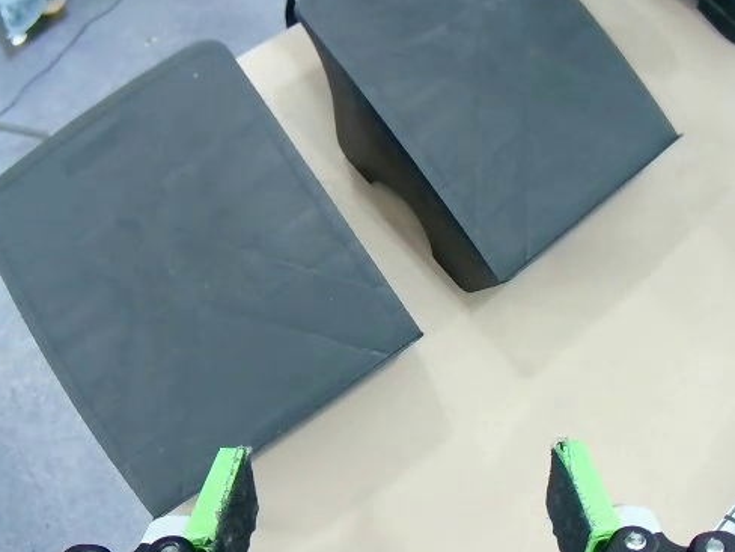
Estimate the distance from the camera to the tan table at (655, 346). (in metres)
=> approx. 0.401 m
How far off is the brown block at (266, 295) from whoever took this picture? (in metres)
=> not in the image
